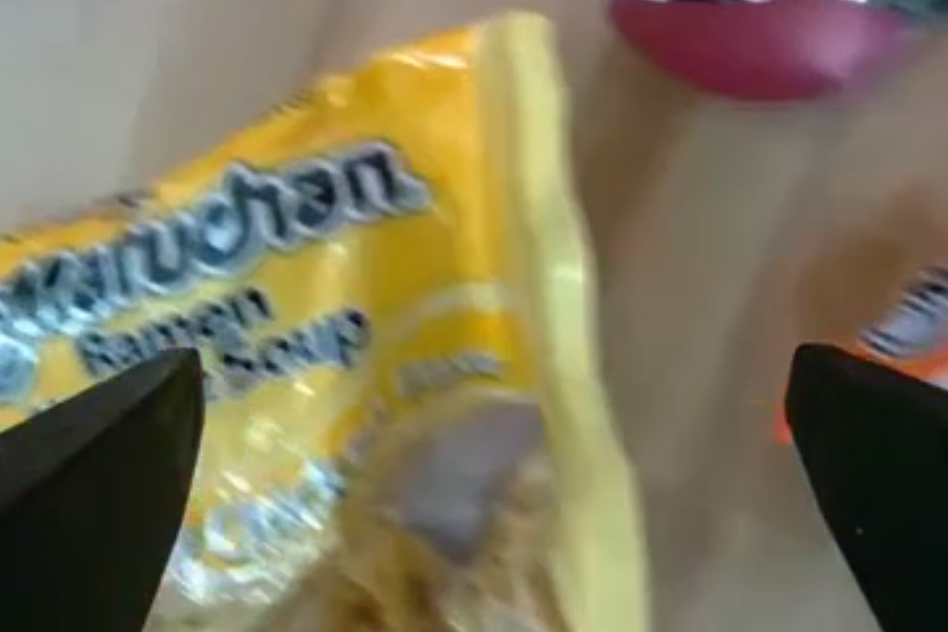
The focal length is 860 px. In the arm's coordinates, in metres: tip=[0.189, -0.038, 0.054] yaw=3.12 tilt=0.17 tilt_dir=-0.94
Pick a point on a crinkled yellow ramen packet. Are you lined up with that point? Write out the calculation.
Crinkled yellow ramen packet: at (369, 343)
Spot straight below the gripper: (503, 302)
Error right in the image ≈ -0.023 m
Error up in the image ≈ -0.008 m
Image right, in the arm's axes = (cos(yaw), sin(yaw)) = (cos(3.12), sin(3.12)) = (-1.000, 0.022)
Image up, in the arm's axes = (-sin(yaw), cos(yaw)) = (-0.022, -1.000)
Move = error right · image right + error up · image up = -0.023 · (-1.000, 0.022) + (-0.008) · (-0.022, -1.000) = (0.023, 0.007) m
Goal = tip + move = (0.189, -0.038) + (0.023, 0.007) = (0.212, -0.031) m
Distance to move = √(0.023² + 0.007²) = 0.024 m
Lined up (within 0.02 m)? 0.024 ≥ 0.02, so no
